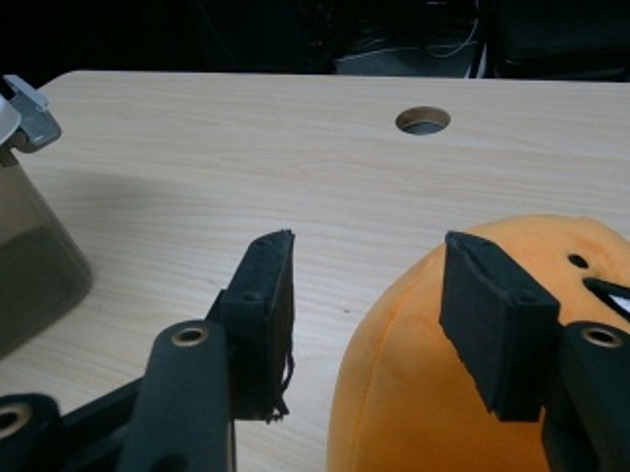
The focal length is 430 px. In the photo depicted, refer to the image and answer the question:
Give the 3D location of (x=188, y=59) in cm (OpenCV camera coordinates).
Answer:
(-50.3, -70.1, 171.7)

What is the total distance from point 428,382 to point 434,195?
243mm

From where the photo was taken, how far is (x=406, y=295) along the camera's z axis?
107mm

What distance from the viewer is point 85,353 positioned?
0.269m

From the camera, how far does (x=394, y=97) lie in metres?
0.429

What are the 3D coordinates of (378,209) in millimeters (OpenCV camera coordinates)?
(48, -20, 315)

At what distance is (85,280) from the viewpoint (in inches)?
11.93

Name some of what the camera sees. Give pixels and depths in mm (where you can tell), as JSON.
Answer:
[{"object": "orange plush toy", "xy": [408, 372], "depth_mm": 91}, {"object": "grey latch", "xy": [28, 113]}]

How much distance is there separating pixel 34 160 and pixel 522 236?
50.2 cm

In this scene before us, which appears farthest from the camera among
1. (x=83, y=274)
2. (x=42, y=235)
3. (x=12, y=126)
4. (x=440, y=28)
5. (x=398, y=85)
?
(x=440, y=28)

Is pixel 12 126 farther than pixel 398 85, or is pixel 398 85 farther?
pixel 398 85

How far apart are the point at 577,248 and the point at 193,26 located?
6.107ft

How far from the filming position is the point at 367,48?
201.1 cm

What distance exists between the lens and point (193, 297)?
0.938 ft

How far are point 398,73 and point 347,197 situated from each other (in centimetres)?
162.2

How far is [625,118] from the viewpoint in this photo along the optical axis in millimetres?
341

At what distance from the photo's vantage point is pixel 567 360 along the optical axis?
62 mm

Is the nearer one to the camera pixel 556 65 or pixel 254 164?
pixel 254 164
